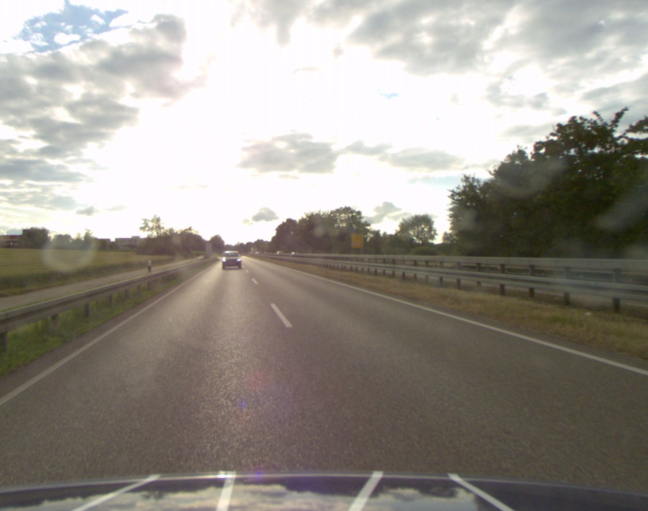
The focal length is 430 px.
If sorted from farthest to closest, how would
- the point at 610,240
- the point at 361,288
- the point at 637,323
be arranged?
1. the point at 610,240
2. the point at 361,288
3. the point at 637,323

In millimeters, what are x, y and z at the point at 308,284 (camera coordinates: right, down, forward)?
(-969, 1355, 19860)

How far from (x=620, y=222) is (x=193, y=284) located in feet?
76.8

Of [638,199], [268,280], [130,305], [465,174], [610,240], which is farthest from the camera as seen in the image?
[465,174]

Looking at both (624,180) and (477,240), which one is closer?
(624,180)

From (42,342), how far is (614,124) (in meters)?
33.1

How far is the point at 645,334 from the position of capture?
9.18 m

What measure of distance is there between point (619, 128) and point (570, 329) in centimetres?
2613

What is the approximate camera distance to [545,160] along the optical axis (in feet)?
99.2

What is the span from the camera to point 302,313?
36.9ft

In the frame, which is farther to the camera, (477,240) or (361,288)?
(477,240)

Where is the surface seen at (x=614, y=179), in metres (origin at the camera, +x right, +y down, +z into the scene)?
(15.21, -4.12, 27.72)

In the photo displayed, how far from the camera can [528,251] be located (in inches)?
1380

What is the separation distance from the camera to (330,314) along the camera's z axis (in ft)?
35.9

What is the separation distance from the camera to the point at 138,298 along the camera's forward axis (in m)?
14.6

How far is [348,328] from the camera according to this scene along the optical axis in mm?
9243

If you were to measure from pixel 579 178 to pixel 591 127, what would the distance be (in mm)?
5482

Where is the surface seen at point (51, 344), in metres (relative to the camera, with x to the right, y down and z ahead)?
(-5.16, 1.70, 7.24)

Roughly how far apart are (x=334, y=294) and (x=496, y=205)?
76.0ft

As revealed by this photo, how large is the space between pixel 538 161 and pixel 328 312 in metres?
28.2

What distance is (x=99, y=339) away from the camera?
25.6ft

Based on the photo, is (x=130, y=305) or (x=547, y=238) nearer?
(x=130, y=305)

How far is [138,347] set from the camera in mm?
7215
